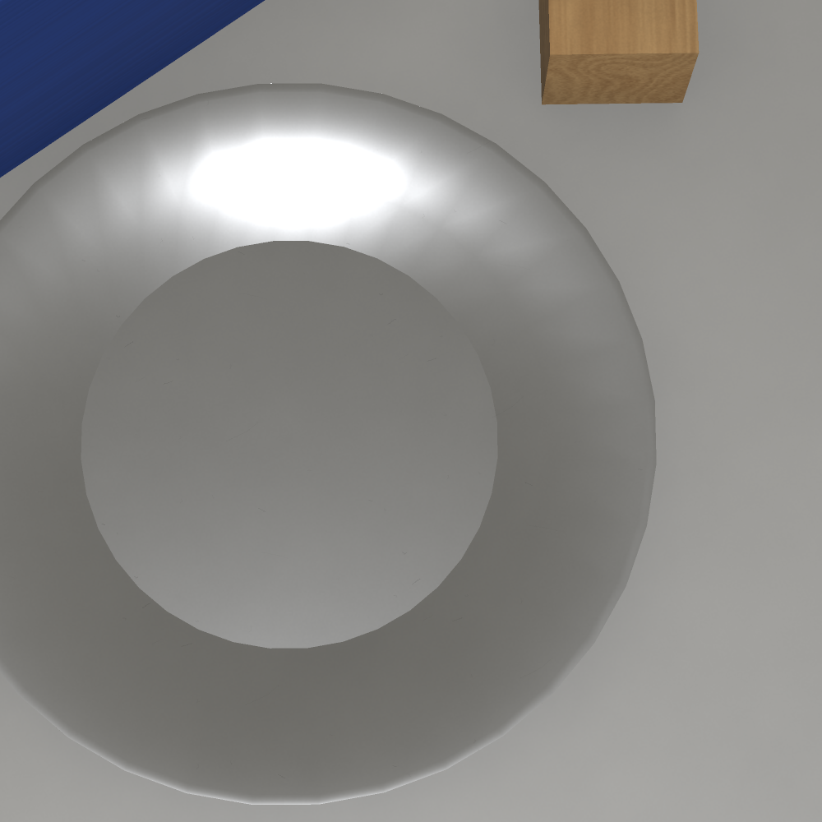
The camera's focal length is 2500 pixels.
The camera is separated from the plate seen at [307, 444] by 79.1 cm.
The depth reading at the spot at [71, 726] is 75.9 cm.
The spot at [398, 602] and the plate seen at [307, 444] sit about 5.8 cm from each other.
